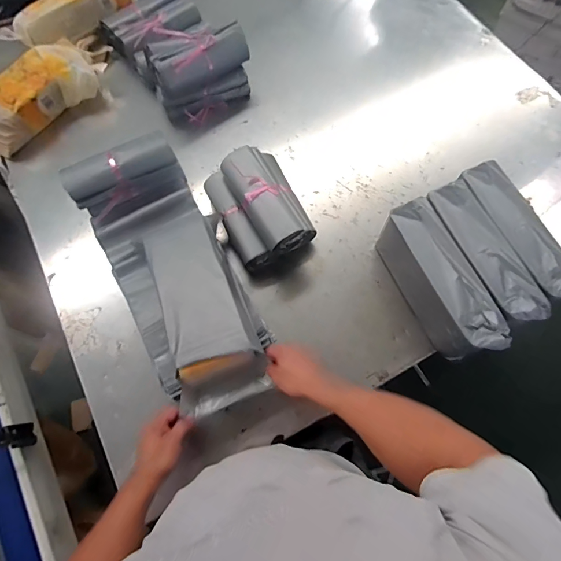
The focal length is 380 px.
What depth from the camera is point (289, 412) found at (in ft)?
2.431

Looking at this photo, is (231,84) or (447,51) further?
(447,51)

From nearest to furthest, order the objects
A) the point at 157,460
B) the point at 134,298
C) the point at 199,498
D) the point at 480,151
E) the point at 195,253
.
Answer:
the point at 199,498 → the point at 157,460 → the point at 195,253 → the point at 134,298 → the point at 480,151

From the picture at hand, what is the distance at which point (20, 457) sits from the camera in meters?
0.882

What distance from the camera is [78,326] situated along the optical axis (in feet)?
2.688

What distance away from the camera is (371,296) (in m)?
0.819

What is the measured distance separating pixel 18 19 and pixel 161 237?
829 mm

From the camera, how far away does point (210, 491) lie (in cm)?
39.4

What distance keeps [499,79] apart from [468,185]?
539 millimetres

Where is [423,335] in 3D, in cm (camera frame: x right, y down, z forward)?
(30.1, 11.7, 79.2)

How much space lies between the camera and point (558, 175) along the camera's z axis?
936mm

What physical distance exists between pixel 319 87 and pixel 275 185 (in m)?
0.473

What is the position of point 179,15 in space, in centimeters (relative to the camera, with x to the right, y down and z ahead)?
(-28.0, -73.3, 104.0)

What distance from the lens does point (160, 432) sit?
61.8 centimetres

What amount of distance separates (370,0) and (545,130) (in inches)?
26.86

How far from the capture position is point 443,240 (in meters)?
0.725

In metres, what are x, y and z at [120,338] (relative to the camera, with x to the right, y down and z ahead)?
(-0.347, 0.124, 0.812)

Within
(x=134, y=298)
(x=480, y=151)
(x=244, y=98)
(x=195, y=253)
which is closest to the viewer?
(x=195, y=253)

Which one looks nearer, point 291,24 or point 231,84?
point 231,84

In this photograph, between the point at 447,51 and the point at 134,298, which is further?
the point at 447,51

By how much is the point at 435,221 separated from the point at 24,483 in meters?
1.081

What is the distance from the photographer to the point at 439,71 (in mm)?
1101

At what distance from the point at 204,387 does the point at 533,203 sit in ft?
2.886
